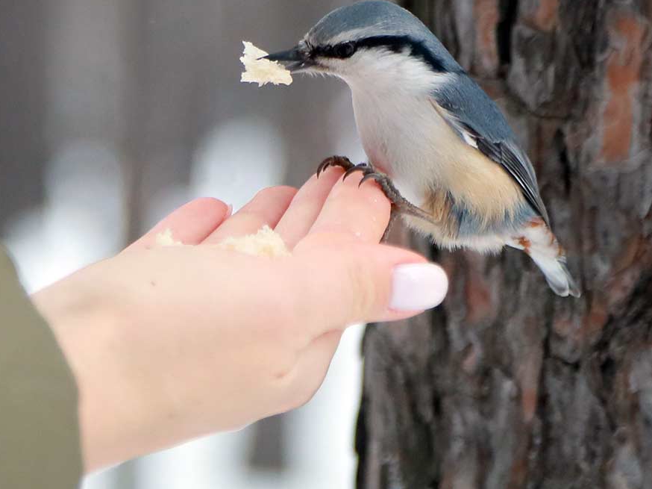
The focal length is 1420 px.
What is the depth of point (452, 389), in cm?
48.2
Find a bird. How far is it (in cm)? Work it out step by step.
Location: (430, 136)
Edge pixels: (326, 16), (573, 295)
Span in pixels = √((573 - 326)² + (295 - 16)²) = 373 px
True span ≈ 12.3 cm
Depth = focal length · true span / span in pixels = 1420 · 12.3 / 373 = 46.8 cm
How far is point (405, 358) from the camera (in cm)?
49.0
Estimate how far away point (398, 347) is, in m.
0.49
